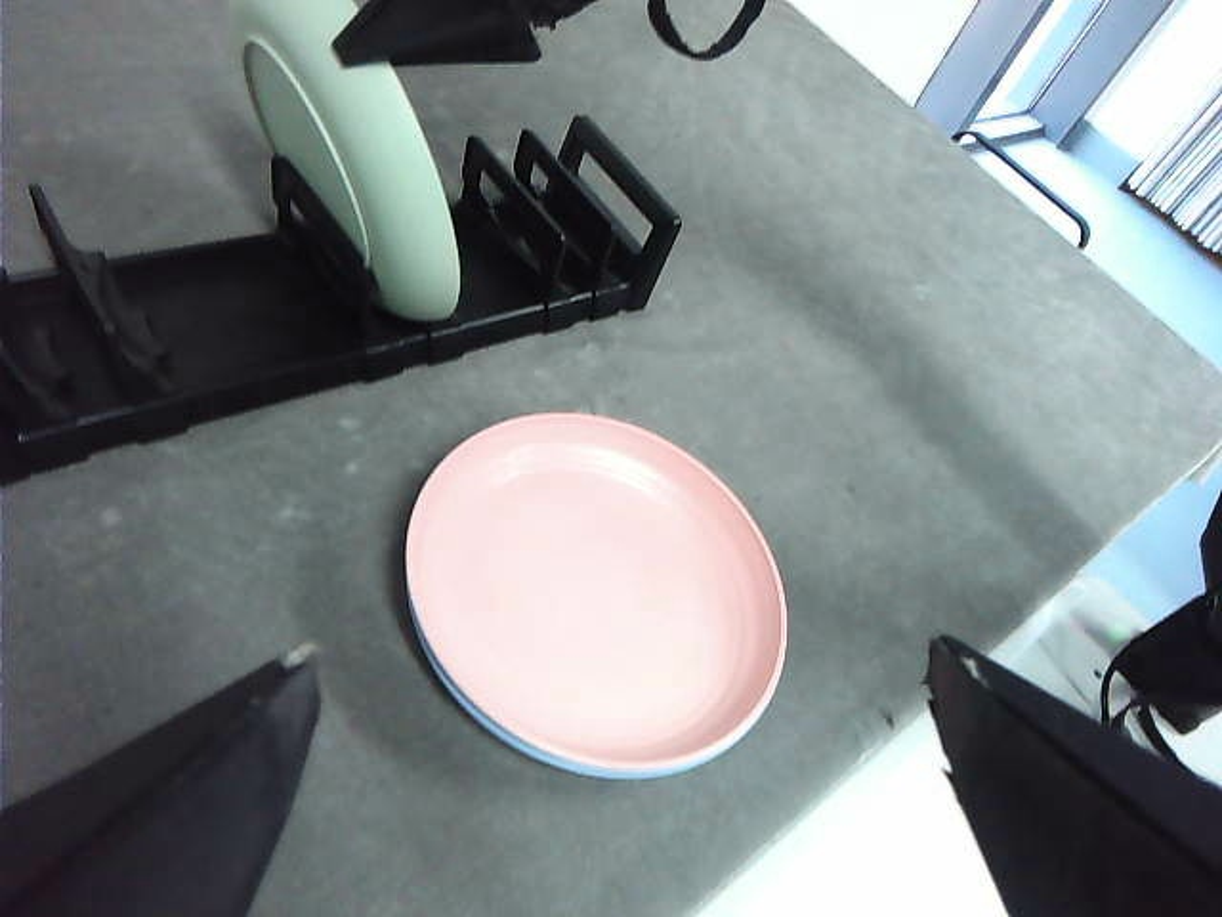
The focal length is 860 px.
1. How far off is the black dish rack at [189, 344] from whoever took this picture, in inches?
18.8in
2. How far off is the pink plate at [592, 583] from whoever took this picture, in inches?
18.3in
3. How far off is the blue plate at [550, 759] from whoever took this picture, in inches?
14.8in
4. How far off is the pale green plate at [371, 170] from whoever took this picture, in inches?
15.1in
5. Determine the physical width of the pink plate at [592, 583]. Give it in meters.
0.202m
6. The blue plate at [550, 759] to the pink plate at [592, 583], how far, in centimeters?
11.0cm
